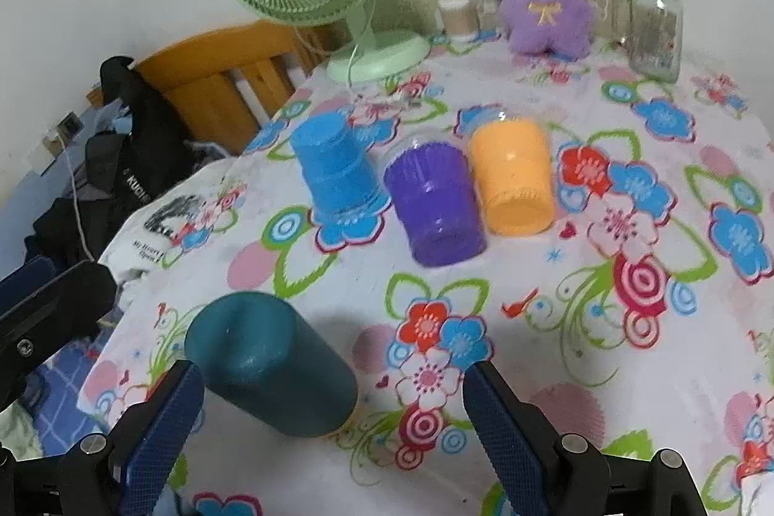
How far is the blue cup at (338, 176) to the orange cup at (512, 179)? Use a full sentence.
From the blue cup at (338, 176) to the orange cup at (512, 179) it is 0.148 metres.

Need the farther of the blue cup at (338, 176) and the purple cup at (436, 207) from the camera. Use a full sentence.
Of the blue cup at (338, 176) and the purple cup at (436, 207), the more remote from the camera is the blue cup.

How long would the purple cup at (436, 207) be if I held it up to a ruler? Use a full sentence.
The longest side of the purple cup at (436, 207) is approximately 0.091 metres.

please estimate depth for the orange cup at (512, 179)
Use a full sentence.
The orange cup at (512, 179) has a depth from the camera of 0.235 metres.

